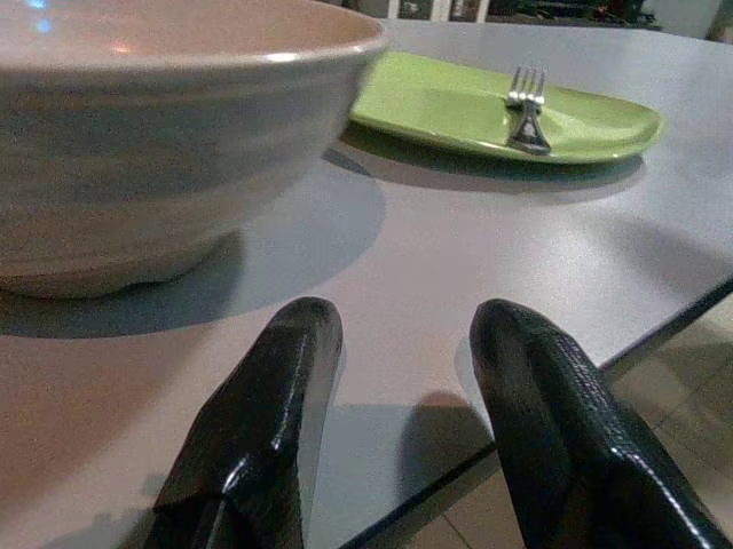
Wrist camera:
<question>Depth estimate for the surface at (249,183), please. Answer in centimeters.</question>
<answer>approx. 9.3 cm</answer>
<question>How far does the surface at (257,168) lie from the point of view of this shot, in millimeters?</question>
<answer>approx. 90 mm</answer>
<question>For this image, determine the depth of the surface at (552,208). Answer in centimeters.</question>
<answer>approx. 20.2 cm</answer>
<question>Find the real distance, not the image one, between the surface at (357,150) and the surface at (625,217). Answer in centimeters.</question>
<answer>approx. 12.8 cm</answer>
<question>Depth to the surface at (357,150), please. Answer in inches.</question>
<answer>approx. 9.2 in</answer>
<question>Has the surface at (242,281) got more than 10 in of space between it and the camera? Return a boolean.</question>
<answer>false</answer>
